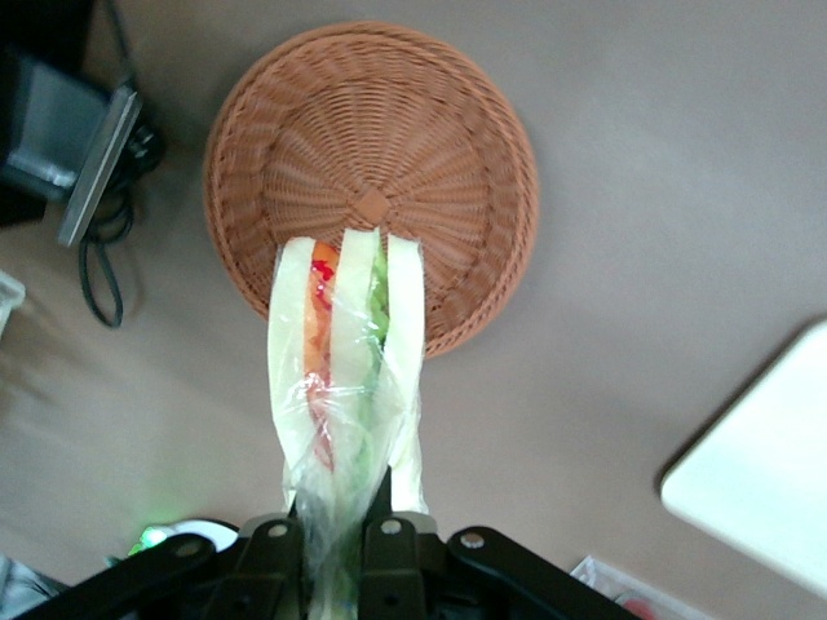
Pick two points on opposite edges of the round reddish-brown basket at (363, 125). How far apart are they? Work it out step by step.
Physical span ≈ 28.4 cm
Edge pixels: (210, 142), (537, 221)
Apparent span = √((537 - 210)² + (221 - 142)²) = 336 px
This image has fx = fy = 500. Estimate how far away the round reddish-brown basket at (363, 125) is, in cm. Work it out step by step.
Distance from the camera = focal length · physical span / apparent span = 500 · 28.4 / 336 = 42.3 cm
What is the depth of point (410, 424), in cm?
17.2
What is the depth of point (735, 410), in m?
0.520
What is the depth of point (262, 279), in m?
0.484
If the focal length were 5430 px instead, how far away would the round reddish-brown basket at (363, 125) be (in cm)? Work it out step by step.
Distance from the camera = focal length · physical span / apparent span = 5430 · 28.4 / 336 = 459.0 cm
